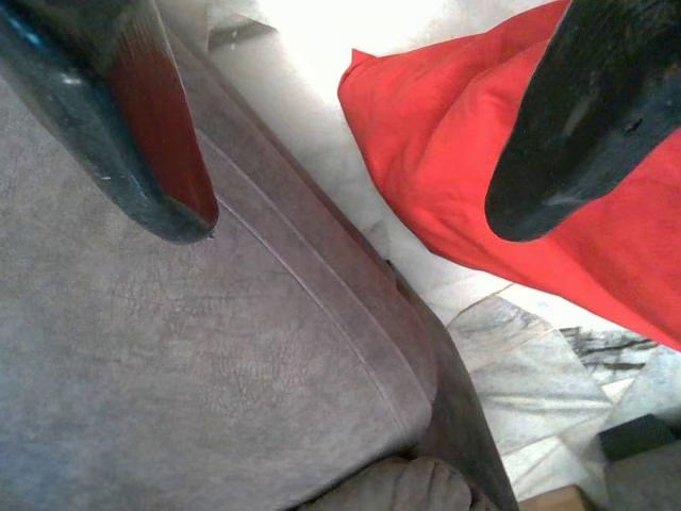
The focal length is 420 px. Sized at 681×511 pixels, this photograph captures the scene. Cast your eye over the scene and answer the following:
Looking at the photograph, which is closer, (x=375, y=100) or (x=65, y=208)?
(x=65, y=208)

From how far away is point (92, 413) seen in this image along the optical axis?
1.045 ft

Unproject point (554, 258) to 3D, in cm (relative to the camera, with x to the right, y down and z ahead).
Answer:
(18.6, 0.4, 36.9)

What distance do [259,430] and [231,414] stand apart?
2.9 cm

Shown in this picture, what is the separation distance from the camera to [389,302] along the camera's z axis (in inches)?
17.14

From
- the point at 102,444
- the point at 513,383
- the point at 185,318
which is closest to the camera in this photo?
the point at 185,318

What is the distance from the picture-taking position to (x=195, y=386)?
1.044 ft

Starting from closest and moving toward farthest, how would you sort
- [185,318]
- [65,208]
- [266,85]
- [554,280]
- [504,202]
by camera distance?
1. [504,202]
2. [65,208]
3. [185,318]
4. [554,280]
5. [266,85]

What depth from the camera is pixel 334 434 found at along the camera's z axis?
1.196 feet

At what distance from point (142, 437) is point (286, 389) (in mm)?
120

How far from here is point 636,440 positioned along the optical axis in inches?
36.25

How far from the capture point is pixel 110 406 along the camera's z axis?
1.038 feet

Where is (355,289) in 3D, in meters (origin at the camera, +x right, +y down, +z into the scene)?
(0.012, 0.033, 0.395)

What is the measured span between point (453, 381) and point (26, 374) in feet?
1.55

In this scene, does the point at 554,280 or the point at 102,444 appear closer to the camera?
the point at 102,444

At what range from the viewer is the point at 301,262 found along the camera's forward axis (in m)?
0.35

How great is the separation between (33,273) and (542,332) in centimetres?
84.9

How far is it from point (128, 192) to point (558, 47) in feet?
0.25

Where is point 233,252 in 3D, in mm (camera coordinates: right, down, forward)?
(-81, 0, 311)

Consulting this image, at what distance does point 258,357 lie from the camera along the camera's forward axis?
32.4cm

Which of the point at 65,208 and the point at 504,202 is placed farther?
the point at 65,208

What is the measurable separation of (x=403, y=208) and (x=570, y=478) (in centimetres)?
96.6

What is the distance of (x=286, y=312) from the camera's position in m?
0.33
